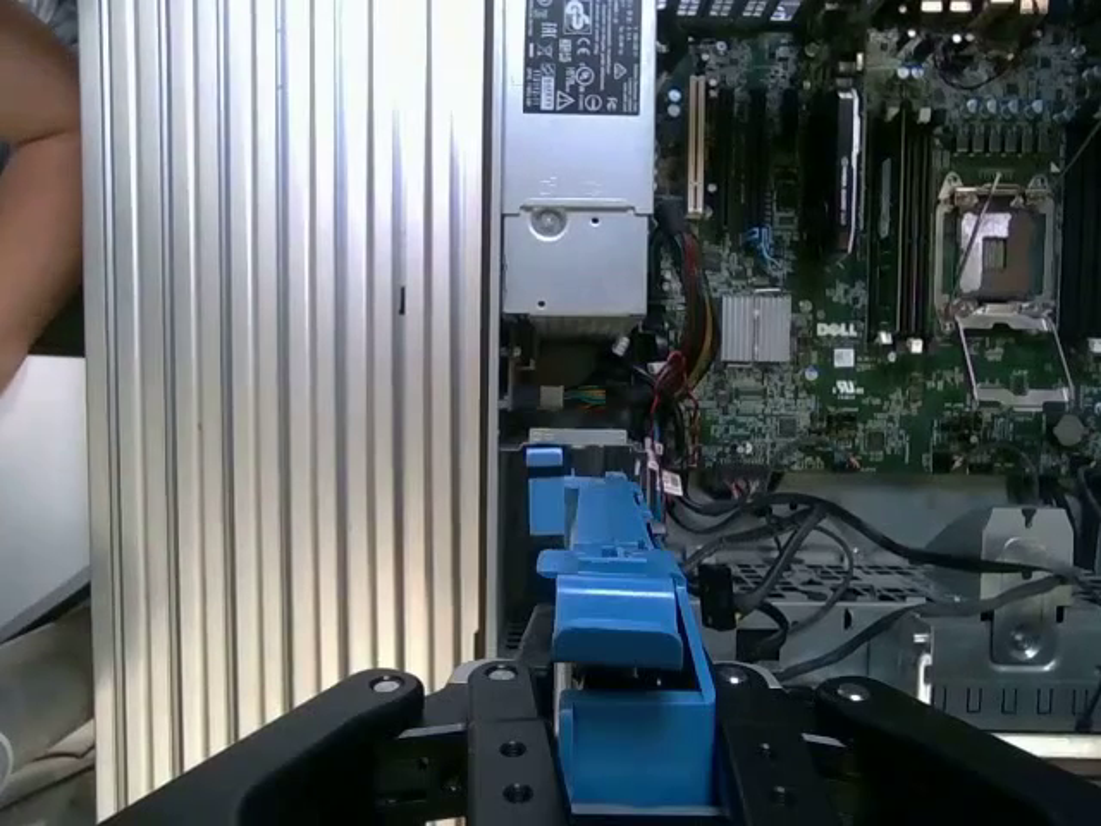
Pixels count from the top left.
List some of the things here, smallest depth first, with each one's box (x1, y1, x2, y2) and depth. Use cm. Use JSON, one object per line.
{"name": "black cable", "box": [774, 575, 1067, 681], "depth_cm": 34.4}
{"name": "black cable", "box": [745, 601, 791, 663], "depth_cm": 36.4}
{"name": "black cable", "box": [788, 525, 855, 638], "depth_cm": 36.6}
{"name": "black cable", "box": [681, 494, 745, 516], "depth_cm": 43.5}
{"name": "green motherboard", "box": [657, 33, 1101, 473], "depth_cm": 44.1}
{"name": "black cable", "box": [681, 511, 807, 575], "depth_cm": 45.2}
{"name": "black cable", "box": [750, 492, 1079, 582], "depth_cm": 45.2}

